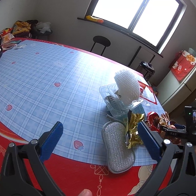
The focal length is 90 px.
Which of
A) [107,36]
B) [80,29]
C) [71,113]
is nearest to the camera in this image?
[71,113]

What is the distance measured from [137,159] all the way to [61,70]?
0.469m

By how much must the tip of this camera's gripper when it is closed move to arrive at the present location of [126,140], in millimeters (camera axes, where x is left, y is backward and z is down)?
(-72, -90, 79)

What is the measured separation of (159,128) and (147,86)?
26.8 cm

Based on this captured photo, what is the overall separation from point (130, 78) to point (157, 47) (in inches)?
66.94

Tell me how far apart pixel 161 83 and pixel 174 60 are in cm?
55.9

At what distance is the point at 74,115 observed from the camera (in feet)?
0.902

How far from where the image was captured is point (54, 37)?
3.499ft

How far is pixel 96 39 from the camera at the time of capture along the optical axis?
1.047 meters

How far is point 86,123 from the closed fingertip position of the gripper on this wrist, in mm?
153

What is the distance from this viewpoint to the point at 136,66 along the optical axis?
4.997 ft

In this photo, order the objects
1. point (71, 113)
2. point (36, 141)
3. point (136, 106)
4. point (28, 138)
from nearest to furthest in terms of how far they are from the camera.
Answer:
point (36, 141), point (28, 138), point (71, 113), point (136, 106)

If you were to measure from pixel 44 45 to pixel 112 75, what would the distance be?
1.721 ft

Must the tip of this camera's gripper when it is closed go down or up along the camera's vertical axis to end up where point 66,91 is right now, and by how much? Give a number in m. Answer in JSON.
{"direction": "up", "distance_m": 0.057}

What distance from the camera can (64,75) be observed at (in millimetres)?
375

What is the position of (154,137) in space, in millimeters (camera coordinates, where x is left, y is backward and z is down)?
(-55, -73, 40)

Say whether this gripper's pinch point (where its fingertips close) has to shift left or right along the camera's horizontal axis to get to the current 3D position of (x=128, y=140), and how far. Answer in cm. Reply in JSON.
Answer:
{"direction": "right", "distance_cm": 7.7}

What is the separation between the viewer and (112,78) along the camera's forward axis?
478 millimetres

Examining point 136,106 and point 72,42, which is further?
point 72,42

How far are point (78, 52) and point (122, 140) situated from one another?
1.848 ft

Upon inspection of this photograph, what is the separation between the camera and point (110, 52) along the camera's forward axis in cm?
134.8

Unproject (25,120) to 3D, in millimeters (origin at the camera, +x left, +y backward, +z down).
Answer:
(210, -202, 65)

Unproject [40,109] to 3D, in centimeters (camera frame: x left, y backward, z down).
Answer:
(17.7, -24.4, 3.5)

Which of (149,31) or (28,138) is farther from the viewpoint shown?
(149,31)

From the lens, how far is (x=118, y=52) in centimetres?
133.6

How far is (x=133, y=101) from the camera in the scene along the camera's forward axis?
1.024 ft
